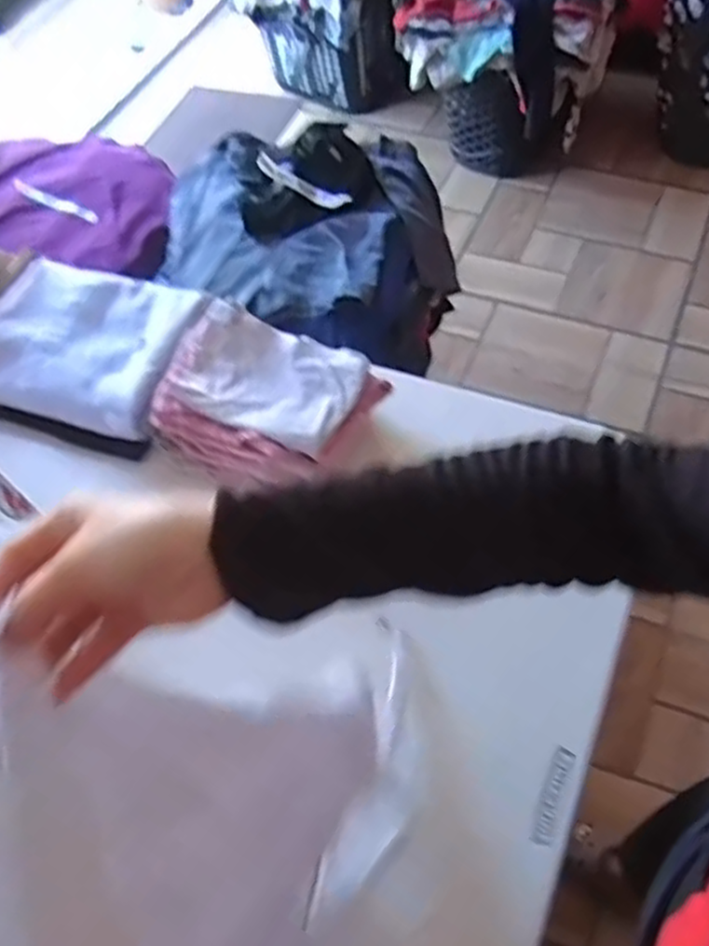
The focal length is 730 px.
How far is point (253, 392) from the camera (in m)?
0.691
